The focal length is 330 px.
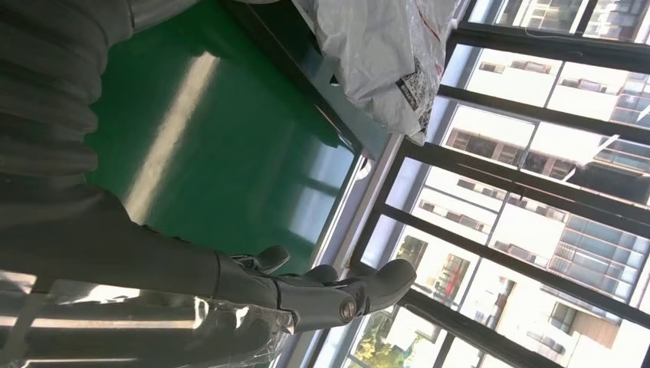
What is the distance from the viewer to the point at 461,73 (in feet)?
8.288

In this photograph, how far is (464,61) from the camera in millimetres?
2526

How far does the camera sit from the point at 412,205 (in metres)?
2.386
